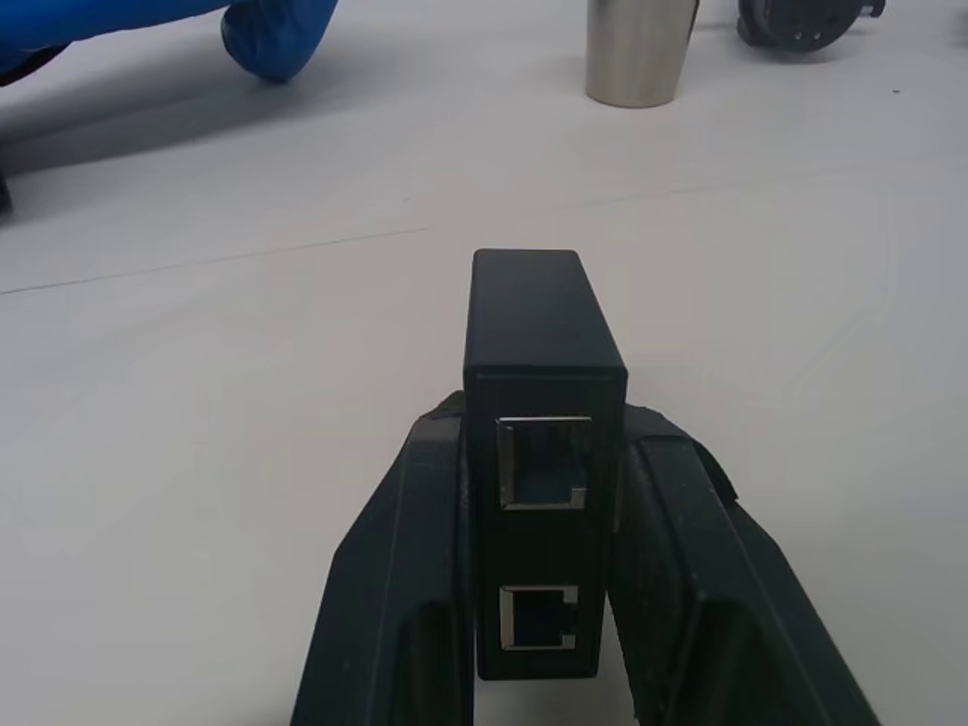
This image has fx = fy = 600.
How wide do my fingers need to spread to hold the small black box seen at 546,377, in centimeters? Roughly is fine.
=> 2
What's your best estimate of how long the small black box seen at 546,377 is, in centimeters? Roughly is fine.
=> 7
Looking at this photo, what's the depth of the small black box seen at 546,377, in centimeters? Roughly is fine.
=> 7
